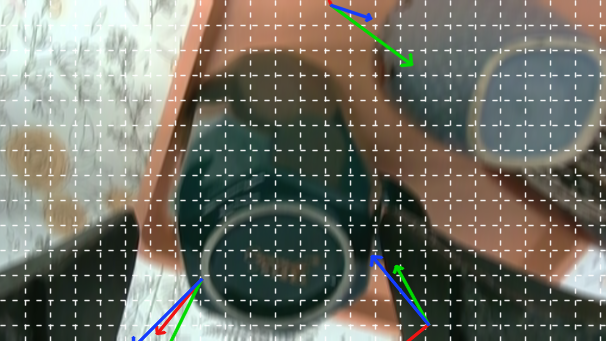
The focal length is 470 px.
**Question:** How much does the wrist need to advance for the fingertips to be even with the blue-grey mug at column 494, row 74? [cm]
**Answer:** 2.9cm.

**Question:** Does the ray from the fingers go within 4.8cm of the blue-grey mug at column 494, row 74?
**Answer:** No.

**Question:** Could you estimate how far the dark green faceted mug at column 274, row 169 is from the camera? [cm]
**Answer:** 13.2cm.

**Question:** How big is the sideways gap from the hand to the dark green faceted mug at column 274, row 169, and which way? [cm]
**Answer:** Right by 0.6cm.

